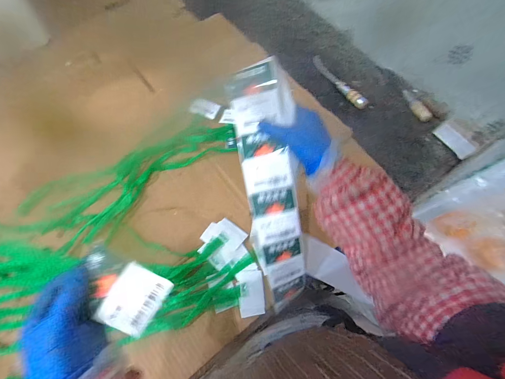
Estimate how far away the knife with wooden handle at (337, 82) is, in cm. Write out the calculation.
Opposite edges: (312, 59), (366, 107)
Physical size ≈ 18.6 cm
Size in the image = √((366 − 312)² + (107 − 59)²) = 72 px
Focal length ≈ 250 px
Distance = focal length × physical size / size in the image = 250 × 18.6 / 72 = 64.6 cm
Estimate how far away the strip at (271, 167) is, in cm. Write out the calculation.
Opposite edges: (257, 62), (295, 296)
Physical size ≈ 34.3 cm
Size in the image = √((295 − 257)² + (296 − 62)²) = 237 px
Distance = focal length × physical size / size in the image = 250 × 34.3 / 237 = 36.2 cm
